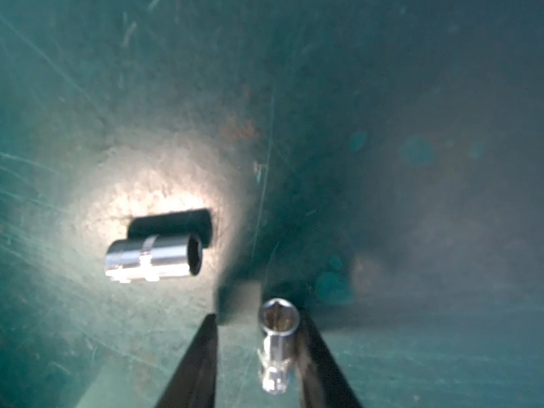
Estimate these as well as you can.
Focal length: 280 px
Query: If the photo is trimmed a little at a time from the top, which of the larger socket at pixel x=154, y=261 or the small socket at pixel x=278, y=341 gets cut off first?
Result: the larger socket
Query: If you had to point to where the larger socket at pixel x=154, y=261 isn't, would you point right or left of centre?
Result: right
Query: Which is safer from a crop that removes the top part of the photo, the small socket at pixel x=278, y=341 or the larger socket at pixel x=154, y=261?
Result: the small socket
